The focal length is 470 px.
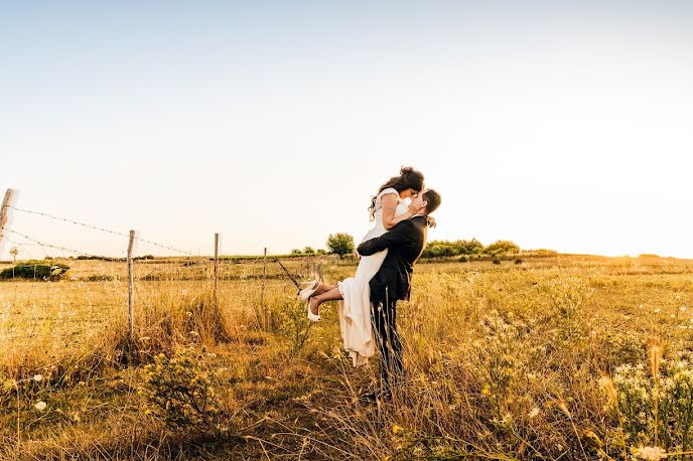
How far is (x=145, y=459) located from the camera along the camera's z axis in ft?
11.8

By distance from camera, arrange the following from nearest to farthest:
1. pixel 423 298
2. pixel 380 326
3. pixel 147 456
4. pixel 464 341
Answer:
pixel 147 456 < pixel 380 326 < pixel 464 341 < pixel 423 298

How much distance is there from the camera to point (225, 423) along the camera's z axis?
13.6 ft

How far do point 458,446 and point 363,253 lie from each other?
1.92 metres

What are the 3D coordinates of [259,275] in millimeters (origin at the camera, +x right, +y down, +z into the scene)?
(-3008, 1569, 16394)

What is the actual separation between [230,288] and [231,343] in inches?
74.2

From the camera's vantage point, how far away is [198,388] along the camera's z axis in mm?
4008

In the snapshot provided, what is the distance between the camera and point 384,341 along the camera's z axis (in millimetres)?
4332

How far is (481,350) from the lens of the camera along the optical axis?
3.67 meters

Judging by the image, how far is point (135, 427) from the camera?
160 inches

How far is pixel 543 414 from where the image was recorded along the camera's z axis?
3.35 meters

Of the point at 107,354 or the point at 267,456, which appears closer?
the point at 267,456

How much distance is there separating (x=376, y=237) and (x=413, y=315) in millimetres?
3543

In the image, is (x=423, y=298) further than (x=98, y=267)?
Yes

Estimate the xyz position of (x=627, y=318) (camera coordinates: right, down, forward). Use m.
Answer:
(4.22, 1.33, 7.03)

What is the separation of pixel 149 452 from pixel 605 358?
174 inches

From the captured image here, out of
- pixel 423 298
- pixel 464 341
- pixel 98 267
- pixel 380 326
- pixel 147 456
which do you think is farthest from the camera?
pixel 423 298

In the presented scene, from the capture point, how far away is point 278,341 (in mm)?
7580

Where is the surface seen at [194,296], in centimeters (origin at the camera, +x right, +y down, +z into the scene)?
(-256, 113, 805)

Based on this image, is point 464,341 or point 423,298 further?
point 423,298

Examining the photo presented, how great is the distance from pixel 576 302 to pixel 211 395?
4.34 metres

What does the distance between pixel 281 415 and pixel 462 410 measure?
6.27ft

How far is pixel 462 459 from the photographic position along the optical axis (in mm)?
2068
